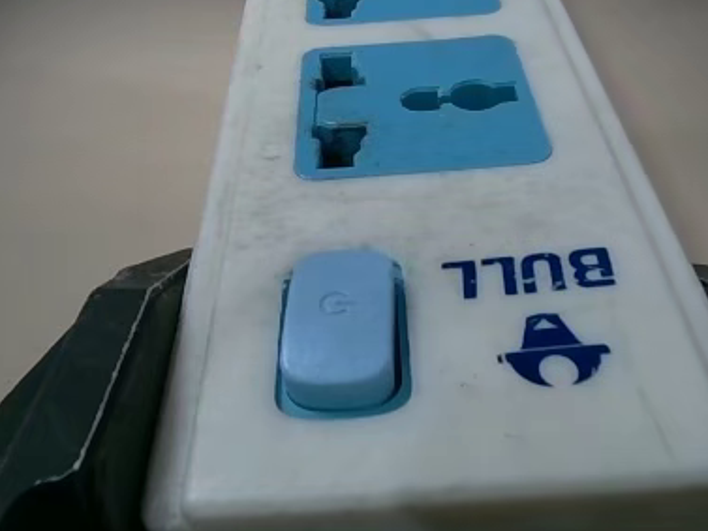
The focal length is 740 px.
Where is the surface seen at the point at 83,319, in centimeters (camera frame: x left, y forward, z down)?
(2.6, 7.4, 0.5)

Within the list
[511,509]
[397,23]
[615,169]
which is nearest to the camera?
[511,509]

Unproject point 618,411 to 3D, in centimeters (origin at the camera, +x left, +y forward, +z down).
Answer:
(-2.3, 6.5, 1.3)

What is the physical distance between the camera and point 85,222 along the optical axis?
153 millimetres

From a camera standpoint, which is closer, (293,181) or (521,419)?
(521,419)

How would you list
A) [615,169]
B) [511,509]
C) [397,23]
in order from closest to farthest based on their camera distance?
[511,509], [615,169], [397,23]

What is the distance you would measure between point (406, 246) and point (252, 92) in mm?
41

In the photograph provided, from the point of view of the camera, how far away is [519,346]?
2.73 inches

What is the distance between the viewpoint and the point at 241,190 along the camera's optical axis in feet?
0.29

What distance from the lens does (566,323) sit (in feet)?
0.23

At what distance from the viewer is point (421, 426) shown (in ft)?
0.21

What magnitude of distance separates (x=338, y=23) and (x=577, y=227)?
6.0cm

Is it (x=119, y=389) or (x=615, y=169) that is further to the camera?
(x=615, y=169)

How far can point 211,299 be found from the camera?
7.6cm

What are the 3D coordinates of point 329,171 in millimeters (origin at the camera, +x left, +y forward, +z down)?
(3, 90, -12)

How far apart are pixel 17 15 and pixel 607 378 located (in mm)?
214

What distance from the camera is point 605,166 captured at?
0.285 ft

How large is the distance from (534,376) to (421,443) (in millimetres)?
12

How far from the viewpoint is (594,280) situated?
0.07 meters

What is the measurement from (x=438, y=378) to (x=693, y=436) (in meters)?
0.02

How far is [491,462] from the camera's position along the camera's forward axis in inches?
2.47

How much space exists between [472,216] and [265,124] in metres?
0.03

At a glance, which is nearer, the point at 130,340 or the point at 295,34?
the point at 130,340
